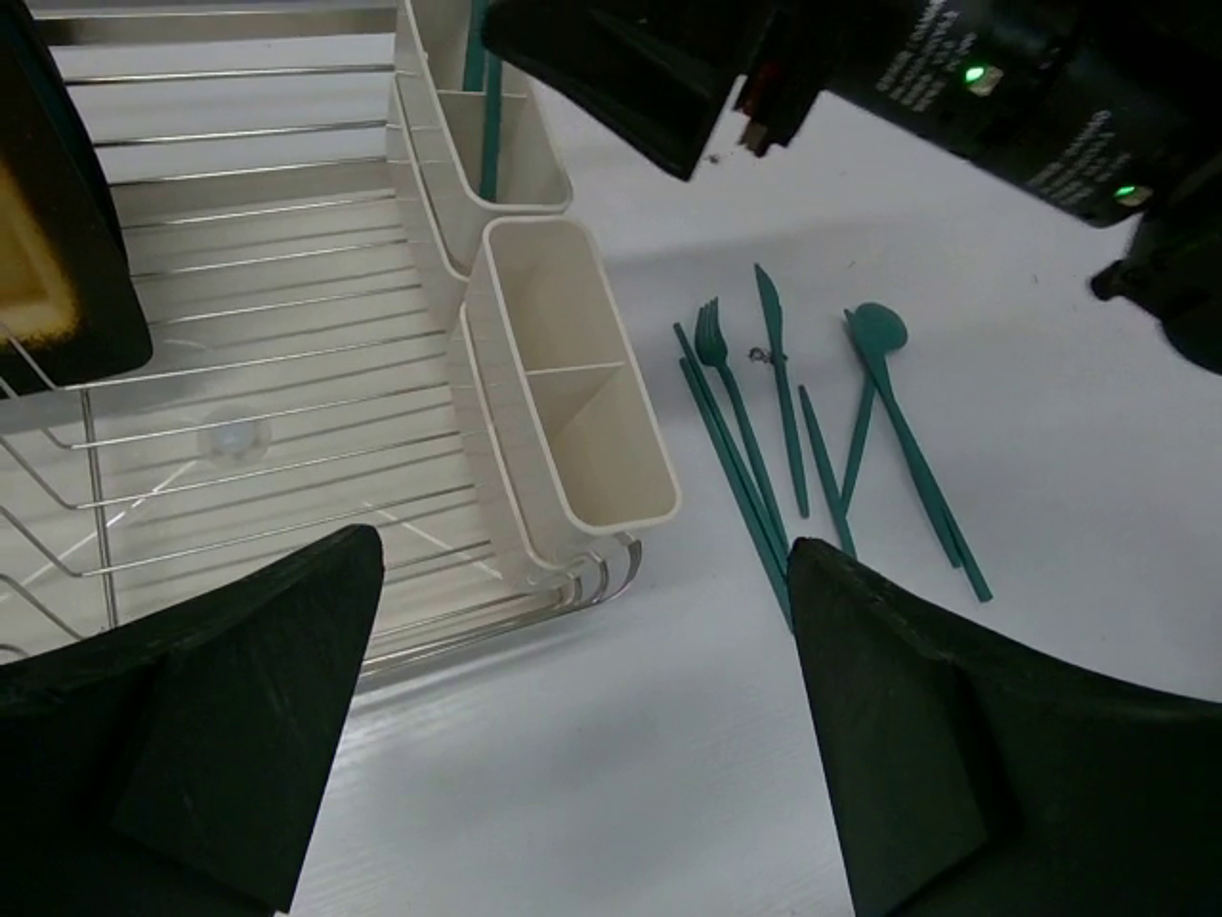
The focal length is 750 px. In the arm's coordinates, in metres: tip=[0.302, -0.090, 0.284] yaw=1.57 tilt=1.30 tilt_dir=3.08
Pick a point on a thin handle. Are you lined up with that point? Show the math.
Thin handle: at (778, 358)
Going straight down, the gripper lands at: (481, 699)
Error right in the picture ≈ 0.182 m
Error up in the picture ≈ 0.228 m
Picture right, in the arm's axes = (cos(yaw), sin(yaw)) = (cos(1.57), sin(1.57)) = (0.001, 1.000)
Picture up, in the arm's axes = (-sin(yaw), cos(yaw)) = (-1.000, 0.001)
Move = error right × picture right + error up × picture up = 0.182 × (0.001, 1.000) + 0.228 × (-1.000, 0.001) = (-0.228, 0.182) m
Target = tip + move = (0.302, -0.090) + (-0.228, 0.182) = (0.074, 0.092) m
Distance to move = √((-0.228)² + 0.182²) = 0.292 m
Lined up (within 0.02 m)? 0.292 ≥ 0.02, so no
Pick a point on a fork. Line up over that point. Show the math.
Fork: at (711, 342)
Going straight down, the gripper lands at: (481, 699)
Error right in the picture ≈ 0.133 m
Error up in the picture ≈ 0.231 m
Picture right, in the arm's axes = (cos(yaw), sin(yaw)) = (cos(1.57), sin(1.57)) = (0.001, 1.000)
Picture up, in the arm's axes = (-sin(yaw), cos(yaw)) = (-1.000, 0.001)
Move = error right × picture right + error up × picture up = 0.133 × (0.001, 1.000) + 0.231 × (-1.000, 0.001) = (-0.231, 0.133) m
Target = tip + move = (0.302, -0.090) + (-0.231, 0.133) = (0.071, 0.043) m
Distance to move = √((-0.231)² + 0.133²) = 0.267 m
Already lined up (within 0.02 m)? 0.267 ≥ 0.02, so no
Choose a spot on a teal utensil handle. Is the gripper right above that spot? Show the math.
Teal utensil handle: at (808, 409)
Going straight down, the gripper lands at: (481, 699)
Error right in the picture ≈ 0.202 m
Error up in the picture ≈ 0.192 m
Picture right, in the arm's axes = (cos(yaw), sin(yaw)) = (cos(1.57), sin(1.57)) = (0.001, 1.000)
Picture up, in the arm's axes = (-sin(yaw), cos(yaw)) = (-1.000, 0.001)
Move = error right × picture right + error up × picture up = 0.202 × (0.001, 1.000) + 0.192 × (-1.000, 0.001) = (-0.192, 0.202) m
Target = tip + move = (0.302, -0.090) + (-0.192, 0.202) = (0.110, 0.112) m
Distance to move = √((-0.192)² + 0.202²) = 0.279 m
Lined up (within 0.02 m)? 0.279 ≥ 0.02, so no
